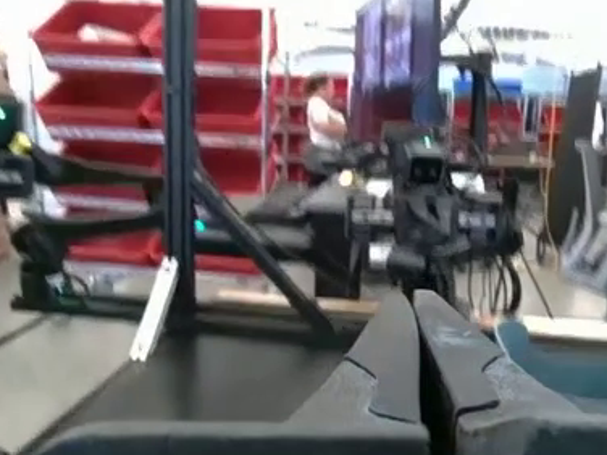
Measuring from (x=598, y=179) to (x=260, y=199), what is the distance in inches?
80.23

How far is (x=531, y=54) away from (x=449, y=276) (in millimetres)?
5254

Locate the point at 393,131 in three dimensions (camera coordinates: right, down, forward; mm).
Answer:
(116, -122, 664)

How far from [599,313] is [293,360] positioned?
8.592ft

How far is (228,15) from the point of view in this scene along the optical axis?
2649mm

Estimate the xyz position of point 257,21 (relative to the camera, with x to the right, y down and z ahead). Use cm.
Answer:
(-22.1, -101.9, 262.6)

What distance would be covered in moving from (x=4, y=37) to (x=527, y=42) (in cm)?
454.5

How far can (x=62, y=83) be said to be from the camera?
277.7cm

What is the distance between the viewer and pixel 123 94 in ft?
8.90

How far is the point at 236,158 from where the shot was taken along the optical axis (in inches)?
104.01

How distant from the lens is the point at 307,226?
4.030 ft

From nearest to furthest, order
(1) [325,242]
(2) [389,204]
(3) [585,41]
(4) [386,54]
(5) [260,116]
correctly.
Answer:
(2) [389,204], (1) [325,242], (4) [386,54], (5) [260,116], (3) [585,41]

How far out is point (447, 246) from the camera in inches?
23.47

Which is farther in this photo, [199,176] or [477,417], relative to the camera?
[199,176]

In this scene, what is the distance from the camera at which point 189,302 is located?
822 millimetres

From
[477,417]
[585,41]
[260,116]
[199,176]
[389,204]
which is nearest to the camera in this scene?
[477,417]

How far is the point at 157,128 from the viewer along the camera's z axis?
2600 millimetres

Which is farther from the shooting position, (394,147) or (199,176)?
(199,176)

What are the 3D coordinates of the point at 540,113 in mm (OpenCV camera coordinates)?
(2452, -1180, 5234)

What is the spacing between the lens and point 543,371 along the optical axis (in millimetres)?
560

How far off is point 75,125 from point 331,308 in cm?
222.6

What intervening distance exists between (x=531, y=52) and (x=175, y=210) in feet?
17.51
